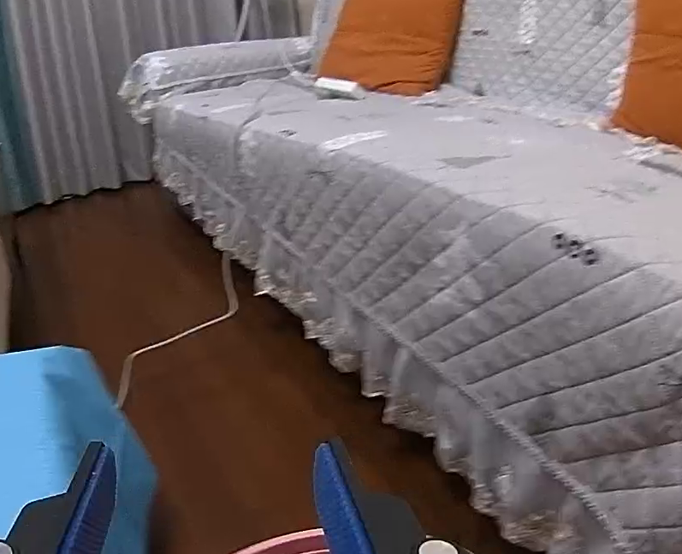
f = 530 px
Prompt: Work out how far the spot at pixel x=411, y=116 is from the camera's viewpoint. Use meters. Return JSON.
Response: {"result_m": 0.97}

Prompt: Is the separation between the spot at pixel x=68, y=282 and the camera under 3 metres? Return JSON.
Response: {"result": true}

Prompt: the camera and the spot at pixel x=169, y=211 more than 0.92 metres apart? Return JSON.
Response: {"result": true}

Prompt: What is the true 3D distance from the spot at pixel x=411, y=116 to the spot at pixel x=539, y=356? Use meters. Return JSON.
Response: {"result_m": 0.61}

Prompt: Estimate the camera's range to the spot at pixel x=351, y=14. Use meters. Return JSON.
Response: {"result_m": 1.54}

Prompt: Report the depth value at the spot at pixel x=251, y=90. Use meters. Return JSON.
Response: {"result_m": 1.58}

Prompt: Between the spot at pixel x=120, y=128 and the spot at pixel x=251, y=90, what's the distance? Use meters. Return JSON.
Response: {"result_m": 0.88}

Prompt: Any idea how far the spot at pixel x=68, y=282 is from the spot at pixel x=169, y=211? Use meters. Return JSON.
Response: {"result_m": 0.59}

